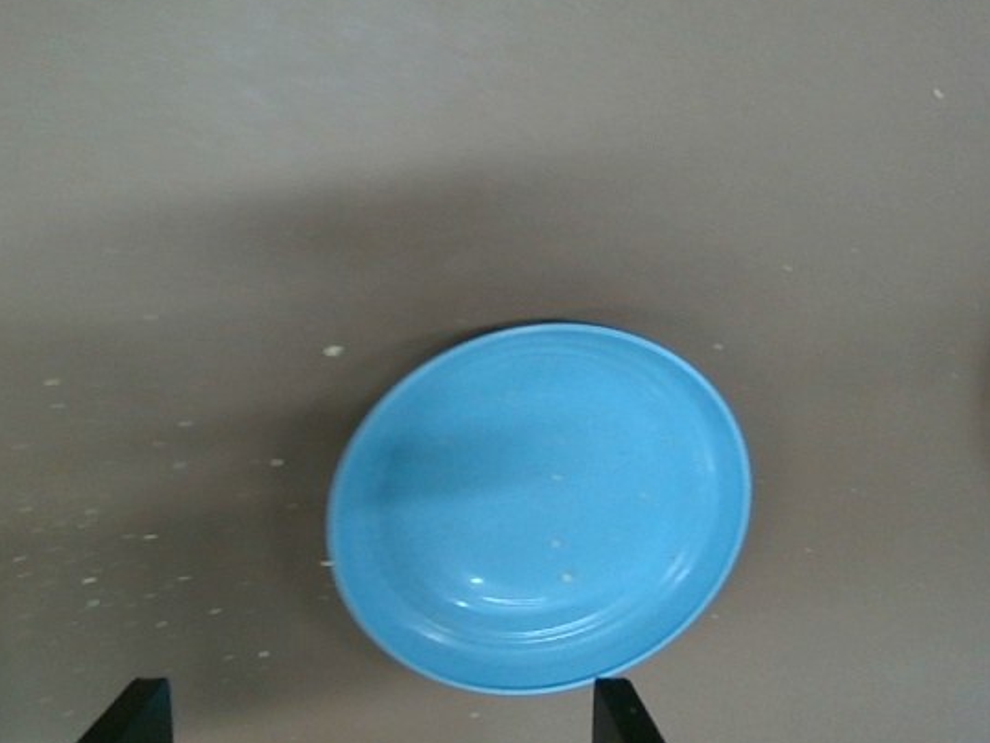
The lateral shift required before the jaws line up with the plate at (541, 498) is 2.5 inches to the right.
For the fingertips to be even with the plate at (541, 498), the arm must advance 7.4 inches.
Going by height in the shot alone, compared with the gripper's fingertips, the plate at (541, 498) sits higher.
